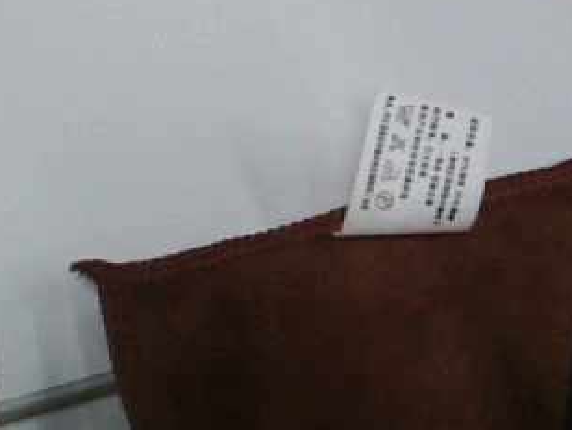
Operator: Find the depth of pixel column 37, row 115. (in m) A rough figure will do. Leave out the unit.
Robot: 0.22
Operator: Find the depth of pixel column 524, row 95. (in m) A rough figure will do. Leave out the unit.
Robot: 0.23
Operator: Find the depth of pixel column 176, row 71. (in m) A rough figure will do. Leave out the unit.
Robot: 0.23
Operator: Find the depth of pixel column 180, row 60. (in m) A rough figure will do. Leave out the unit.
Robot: 0.23
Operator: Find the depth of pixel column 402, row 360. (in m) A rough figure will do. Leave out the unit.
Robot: 0.20
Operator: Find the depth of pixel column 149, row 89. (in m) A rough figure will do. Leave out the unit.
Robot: 0.23
